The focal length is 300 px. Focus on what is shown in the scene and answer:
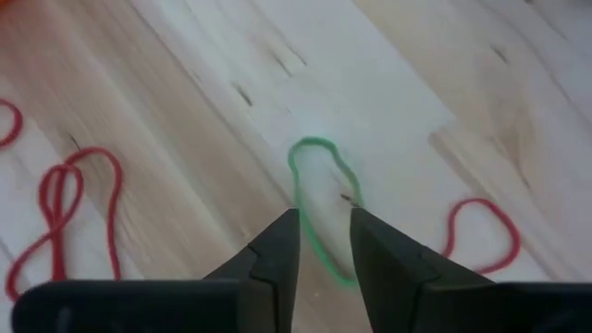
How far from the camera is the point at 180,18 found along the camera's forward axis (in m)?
0.166

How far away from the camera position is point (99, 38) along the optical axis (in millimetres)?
164

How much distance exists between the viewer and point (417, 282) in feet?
0.194

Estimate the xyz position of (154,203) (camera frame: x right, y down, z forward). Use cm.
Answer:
(-7.3, 1.8, 15.1)

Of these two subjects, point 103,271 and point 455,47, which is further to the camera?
point 455,47

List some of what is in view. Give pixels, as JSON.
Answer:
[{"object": "green rubber band", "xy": [314, 142]}]

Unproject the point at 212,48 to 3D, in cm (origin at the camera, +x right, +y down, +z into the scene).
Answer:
(-4.7, -6.6, 16.4)

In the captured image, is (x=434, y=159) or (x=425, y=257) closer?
(x=425, y=257)

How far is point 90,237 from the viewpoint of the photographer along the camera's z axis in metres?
0.148

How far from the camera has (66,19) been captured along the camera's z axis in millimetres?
165

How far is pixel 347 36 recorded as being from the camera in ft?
0.545

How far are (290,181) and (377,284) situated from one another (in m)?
0.082

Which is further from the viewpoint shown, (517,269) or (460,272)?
(517,269)

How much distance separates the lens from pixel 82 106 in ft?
0.517

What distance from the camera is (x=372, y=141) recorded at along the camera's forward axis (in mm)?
158

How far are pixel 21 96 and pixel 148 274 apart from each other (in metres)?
0.117

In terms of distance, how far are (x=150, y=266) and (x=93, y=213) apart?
0.040 metres

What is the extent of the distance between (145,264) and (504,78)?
0.701ft
